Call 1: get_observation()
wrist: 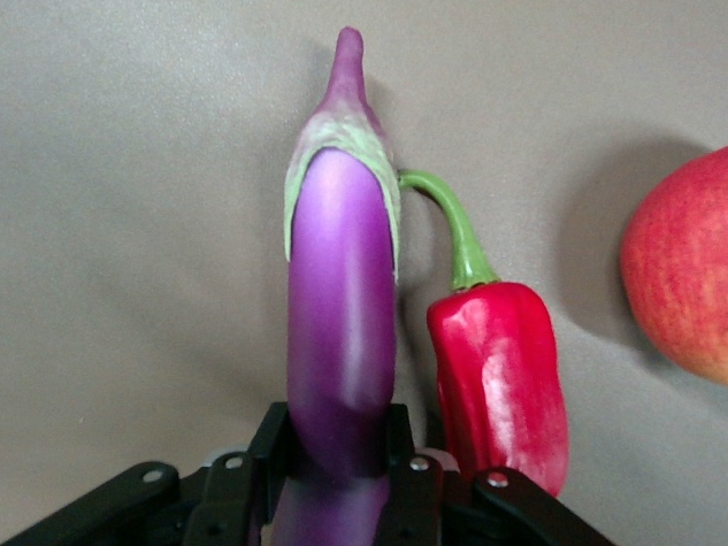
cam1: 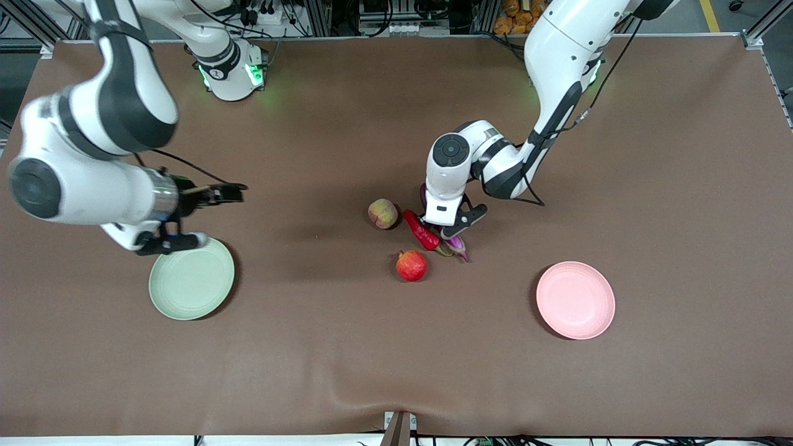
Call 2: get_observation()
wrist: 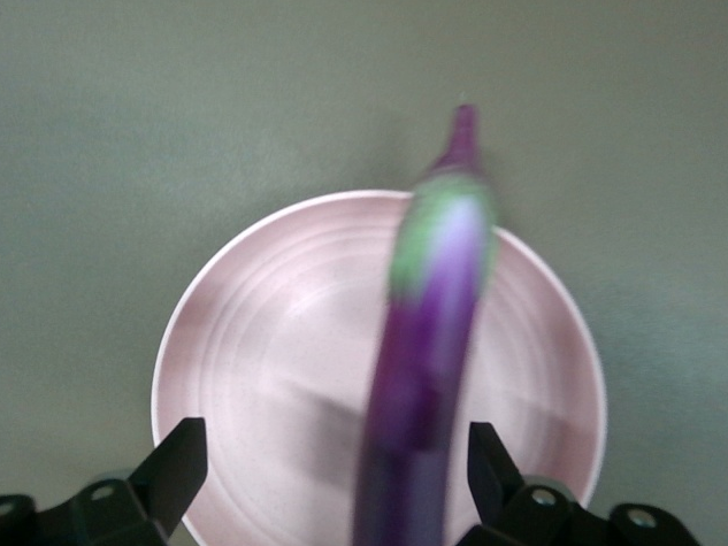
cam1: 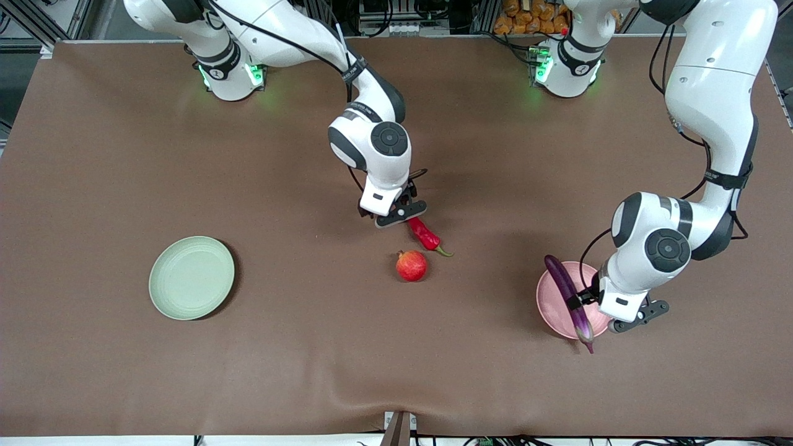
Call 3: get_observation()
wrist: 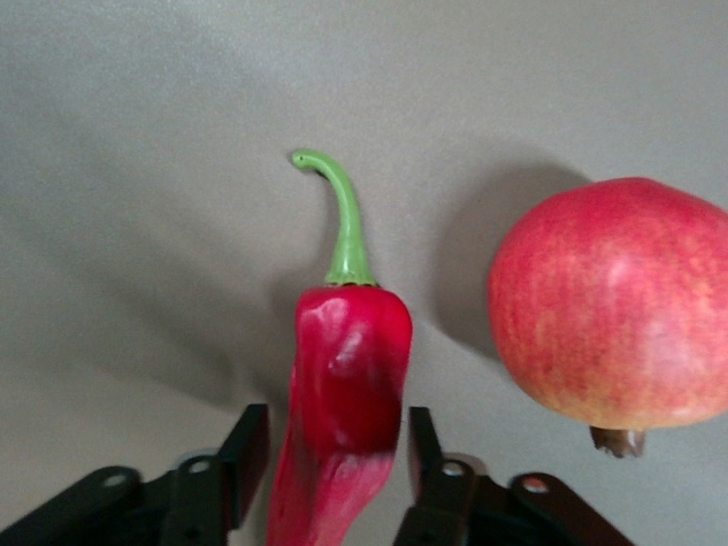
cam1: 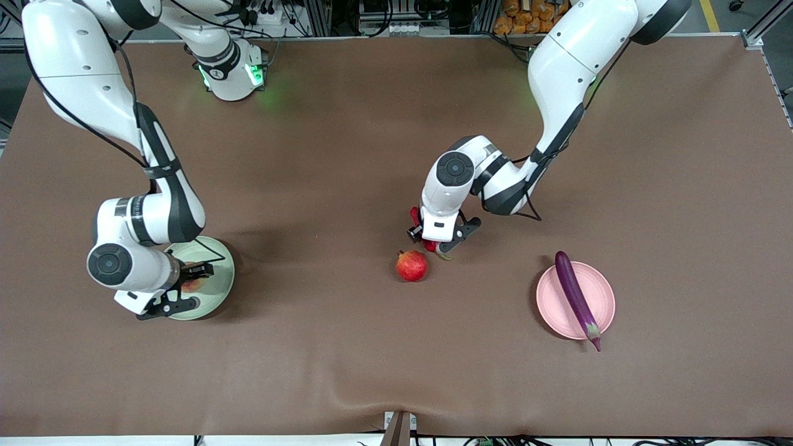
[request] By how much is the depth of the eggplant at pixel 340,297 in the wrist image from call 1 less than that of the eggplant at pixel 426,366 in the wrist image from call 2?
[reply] 5.9 cm.
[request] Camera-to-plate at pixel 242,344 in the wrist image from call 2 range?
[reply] Around 21.1 cm.
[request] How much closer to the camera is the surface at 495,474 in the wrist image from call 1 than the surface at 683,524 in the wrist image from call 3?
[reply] 9.3 cm.
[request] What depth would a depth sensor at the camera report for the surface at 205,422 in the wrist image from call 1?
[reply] Around 17.4 cm.
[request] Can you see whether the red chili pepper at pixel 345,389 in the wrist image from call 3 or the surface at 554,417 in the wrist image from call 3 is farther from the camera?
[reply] The surface at 554,417 in the wrist image from call 3.
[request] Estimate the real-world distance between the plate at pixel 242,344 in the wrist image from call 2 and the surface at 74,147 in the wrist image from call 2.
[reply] Around 12.9 cm.
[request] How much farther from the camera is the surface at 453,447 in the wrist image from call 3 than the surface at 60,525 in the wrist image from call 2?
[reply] 8.7 cm.
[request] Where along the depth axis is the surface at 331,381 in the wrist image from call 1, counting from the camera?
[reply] Around 12.4 cm.
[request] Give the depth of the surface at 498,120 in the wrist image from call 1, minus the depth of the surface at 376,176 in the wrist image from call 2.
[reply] -5.1 cm.
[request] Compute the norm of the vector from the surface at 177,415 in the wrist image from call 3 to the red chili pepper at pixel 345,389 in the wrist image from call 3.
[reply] Around 7.8 cm.
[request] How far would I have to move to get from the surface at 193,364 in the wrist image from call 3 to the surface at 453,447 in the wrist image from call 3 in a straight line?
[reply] Around 11.1 cm.
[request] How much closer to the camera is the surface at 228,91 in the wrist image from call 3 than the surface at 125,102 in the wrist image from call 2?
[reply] 6.5 cm.
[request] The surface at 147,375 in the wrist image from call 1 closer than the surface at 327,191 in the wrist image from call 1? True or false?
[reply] False.
